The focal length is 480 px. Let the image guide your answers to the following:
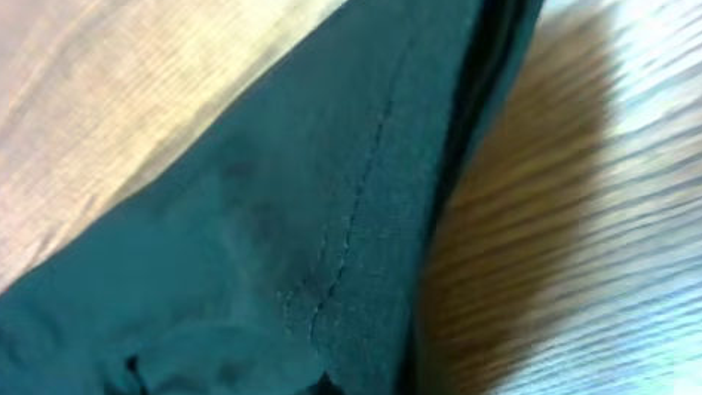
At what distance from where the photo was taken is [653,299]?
0.675 ft

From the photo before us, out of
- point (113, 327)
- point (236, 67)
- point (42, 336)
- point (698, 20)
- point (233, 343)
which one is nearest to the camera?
point (698, 20)

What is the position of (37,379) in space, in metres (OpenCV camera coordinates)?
(-0.273, 0.159, 0.446)

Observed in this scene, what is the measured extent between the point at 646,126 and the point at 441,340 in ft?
0.480

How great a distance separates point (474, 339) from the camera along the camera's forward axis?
0.819 feet

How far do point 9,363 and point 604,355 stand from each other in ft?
1.625

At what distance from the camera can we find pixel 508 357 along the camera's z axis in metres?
0.243

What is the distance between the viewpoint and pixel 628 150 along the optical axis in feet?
0.650

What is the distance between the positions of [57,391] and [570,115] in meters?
0.466

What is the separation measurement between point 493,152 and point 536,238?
0.150ft

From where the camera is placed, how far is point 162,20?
305mm

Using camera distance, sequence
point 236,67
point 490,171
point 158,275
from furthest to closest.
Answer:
point 158,275
point 236,67
point 490,171

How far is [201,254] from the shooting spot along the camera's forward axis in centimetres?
30.9

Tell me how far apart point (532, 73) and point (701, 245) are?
0.102 m

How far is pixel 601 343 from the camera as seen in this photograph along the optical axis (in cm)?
22.0

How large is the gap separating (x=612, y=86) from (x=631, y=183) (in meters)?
0.043

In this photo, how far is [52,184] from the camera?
391 millimetres

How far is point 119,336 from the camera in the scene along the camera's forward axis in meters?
0.377

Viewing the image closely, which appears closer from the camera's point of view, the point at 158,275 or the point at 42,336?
the point at 158,275

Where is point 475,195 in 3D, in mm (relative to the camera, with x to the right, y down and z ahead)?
(62, -1, 234)

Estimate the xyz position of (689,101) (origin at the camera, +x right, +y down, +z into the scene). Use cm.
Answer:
(13.8, -3.9, 18.4)

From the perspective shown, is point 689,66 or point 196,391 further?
point 196,391

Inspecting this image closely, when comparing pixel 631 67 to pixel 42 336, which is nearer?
pixel 631 67
